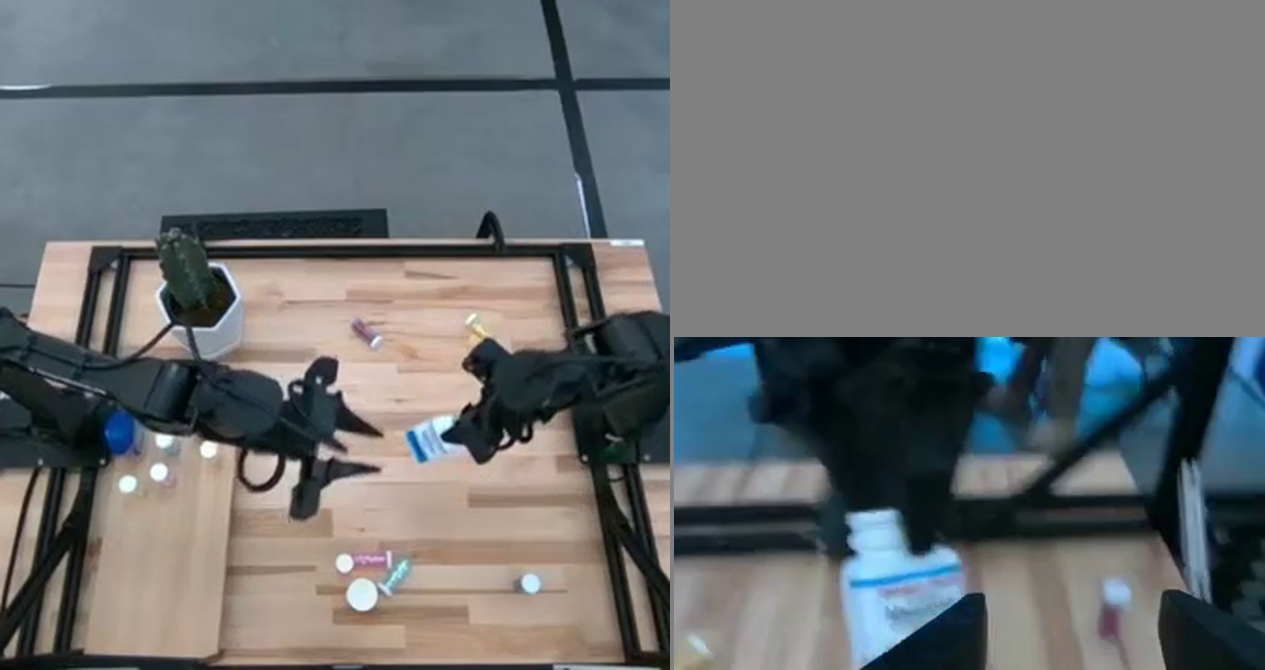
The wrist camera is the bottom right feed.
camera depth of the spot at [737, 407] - 2.615 m
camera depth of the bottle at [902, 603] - 0.208 m
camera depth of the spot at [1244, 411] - 2.593 m
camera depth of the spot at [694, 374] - 2.916 m
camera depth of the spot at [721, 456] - 2.263 m
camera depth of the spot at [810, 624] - 0.511 m
